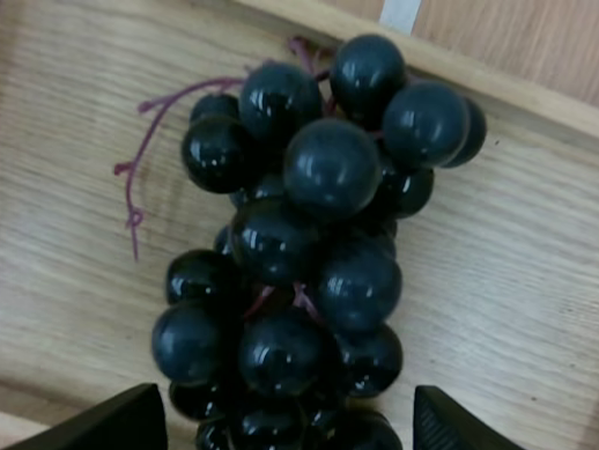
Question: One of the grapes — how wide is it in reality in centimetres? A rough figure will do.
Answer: 2 centimeters

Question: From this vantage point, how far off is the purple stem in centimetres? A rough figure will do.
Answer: 14 centimeters

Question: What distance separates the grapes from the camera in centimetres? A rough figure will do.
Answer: 10 centimeters

